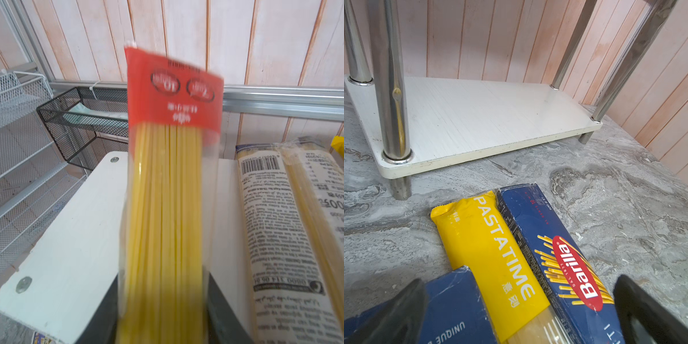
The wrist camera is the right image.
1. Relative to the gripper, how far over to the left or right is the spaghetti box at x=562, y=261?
right 2.0in
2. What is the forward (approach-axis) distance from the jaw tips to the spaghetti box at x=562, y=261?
3.9in
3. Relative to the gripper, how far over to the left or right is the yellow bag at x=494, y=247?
left 1.0in
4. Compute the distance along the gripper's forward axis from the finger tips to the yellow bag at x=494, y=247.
4.0in
